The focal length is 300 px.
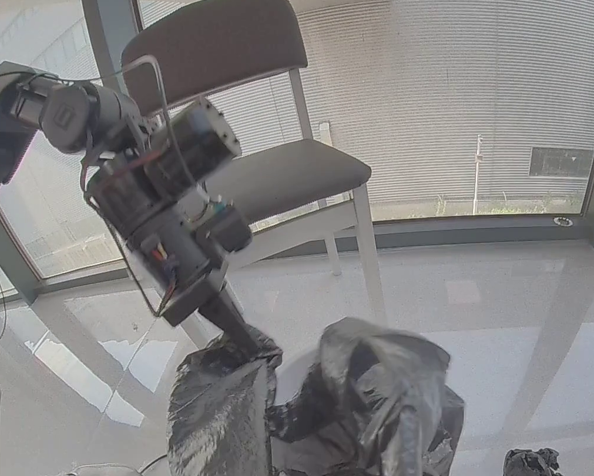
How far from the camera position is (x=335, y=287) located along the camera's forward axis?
3.065 feet

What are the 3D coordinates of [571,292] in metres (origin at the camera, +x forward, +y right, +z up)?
(0.597, 0.746, -0.119)

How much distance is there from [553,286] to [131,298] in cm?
155.8

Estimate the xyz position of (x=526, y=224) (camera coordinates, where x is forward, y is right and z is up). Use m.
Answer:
(0.826, 0.749, 0.081)

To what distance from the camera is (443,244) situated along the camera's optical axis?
0.945 meters

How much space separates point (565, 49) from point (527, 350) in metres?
0.872

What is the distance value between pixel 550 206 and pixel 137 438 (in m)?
1.456

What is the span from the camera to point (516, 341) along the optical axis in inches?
21.62

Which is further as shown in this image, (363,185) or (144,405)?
(144,405)

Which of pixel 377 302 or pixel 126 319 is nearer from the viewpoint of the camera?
pixel 377 302

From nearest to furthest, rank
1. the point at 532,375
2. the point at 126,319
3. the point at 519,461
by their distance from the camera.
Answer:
the point at 519,461
the point at 532,375
the point at 126,319

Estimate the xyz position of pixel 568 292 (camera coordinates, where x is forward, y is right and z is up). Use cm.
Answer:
(60.2, 73.7, -11.8)

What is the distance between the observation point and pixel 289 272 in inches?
42.56

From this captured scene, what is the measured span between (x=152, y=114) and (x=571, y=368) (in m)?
1.101

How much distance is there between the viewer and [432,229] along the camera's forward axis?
945mm

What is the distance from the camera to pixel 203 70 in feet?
2.173

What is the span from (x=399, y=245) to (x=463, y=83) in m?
0.553

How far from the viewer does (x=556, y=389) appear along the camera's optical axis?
1.349 ft

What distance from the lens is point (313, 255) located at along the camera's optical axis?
1.125m

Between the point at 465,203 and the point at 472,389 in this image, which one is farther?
the point at 465,203

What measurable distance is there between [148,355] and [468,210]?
1.169 metres

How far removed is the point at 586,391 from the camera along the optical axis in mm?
373

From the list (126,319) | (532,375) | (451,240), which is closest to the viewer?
(532,375)
